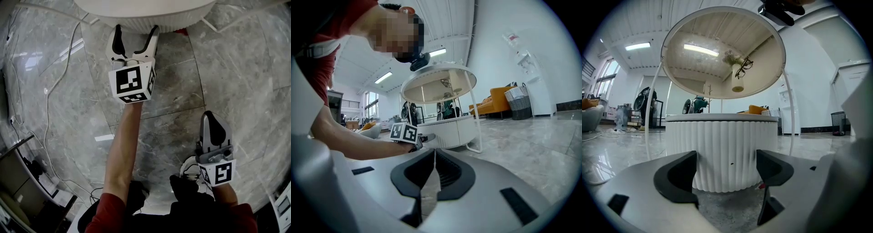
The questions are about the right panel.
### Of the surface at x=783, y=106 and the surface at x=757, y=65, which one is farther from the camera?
the surface at x=783, y=106

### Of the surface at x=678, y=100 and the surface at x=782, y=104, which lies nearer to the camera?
the surface at x=782, y=104

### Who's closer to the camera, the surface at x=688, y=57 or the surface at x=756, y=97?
the surface at x=688, y=57

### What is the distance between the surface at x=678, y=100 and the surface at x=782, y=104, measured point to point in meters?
3.753 meters

